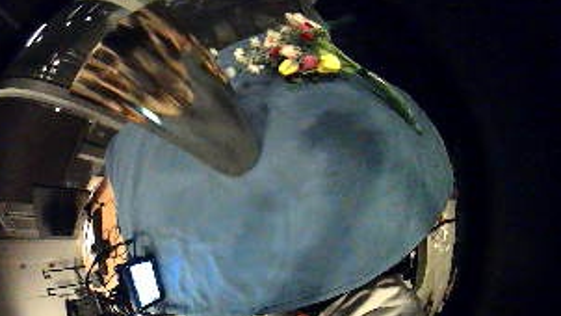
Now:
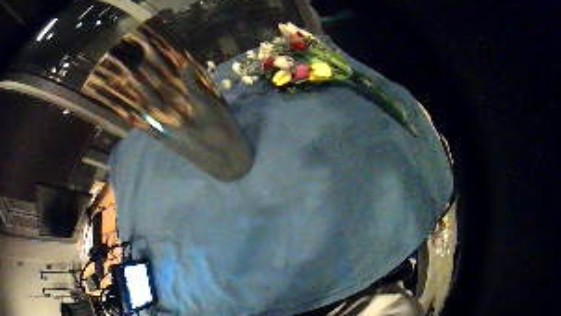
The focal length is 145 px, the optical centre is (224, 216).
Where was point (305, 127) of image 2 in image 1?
[311, 120]
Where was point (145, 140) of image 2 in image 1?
[143, 133]
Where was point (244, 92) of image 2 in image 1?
[248, 81]
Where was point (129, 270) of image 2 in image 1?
[135, 269]
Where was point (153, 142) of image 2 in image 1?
[150, 135]
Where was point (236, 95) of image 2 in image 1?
[241, 85]
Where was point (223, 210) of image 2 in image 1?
[228, 206]
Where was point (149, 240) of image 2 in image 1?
[153, 238]
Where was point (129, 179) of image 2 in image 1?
[127, 175]
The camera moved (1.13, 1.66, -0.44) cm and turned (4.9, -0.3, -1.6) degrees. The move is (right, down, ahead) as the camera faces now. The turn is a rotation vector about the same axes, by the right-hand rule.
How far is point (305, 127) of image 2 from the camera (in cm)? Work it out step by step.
Match in image 1: (311, 120)
Lens distortion: too large to triangulate
Depth by eye ≈ 22.7 cm
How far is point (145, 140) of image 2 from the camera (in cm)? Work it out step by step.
Match in image 1: (143, 133)
Lens distortion: too large to triangulate
Depth by eye ≈ 41.3 cm
